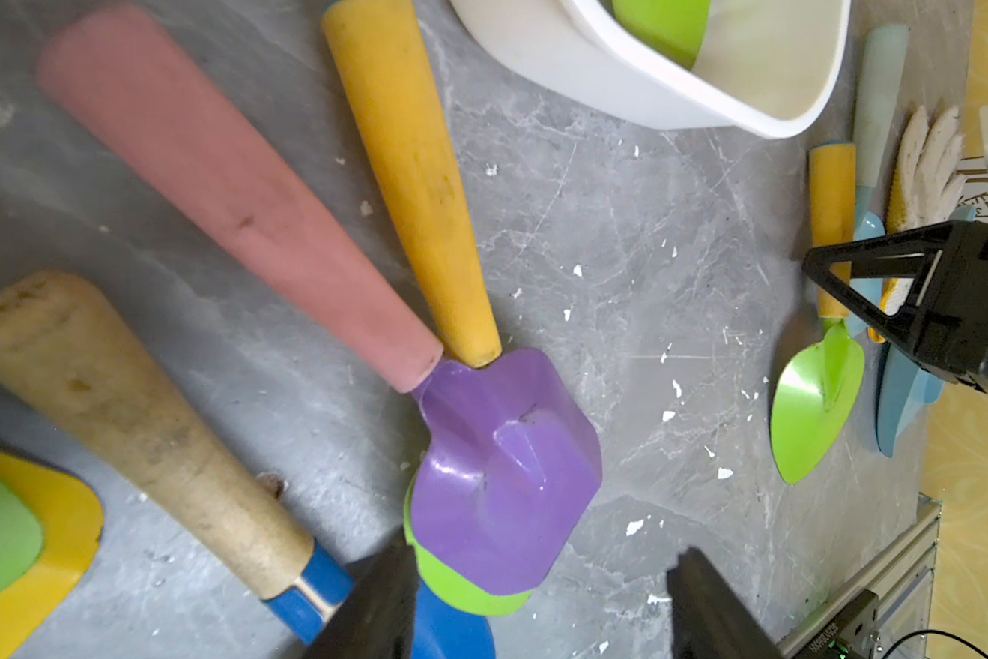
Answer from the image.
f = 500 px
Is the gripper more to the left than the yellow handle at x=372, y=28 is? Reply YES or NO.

NO.

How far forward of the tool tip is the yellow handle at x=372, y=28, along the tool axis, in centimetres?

Around 8.2 cm.

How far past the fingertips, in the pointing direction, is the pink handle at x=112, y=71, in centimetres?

Around 4.5 cm.

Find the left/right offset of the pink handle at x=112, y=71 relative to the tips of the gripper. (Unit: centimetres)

8.3 cm left.

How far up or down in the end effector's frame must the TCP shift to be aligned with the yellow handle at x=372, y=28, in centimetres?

8.6 cm up.

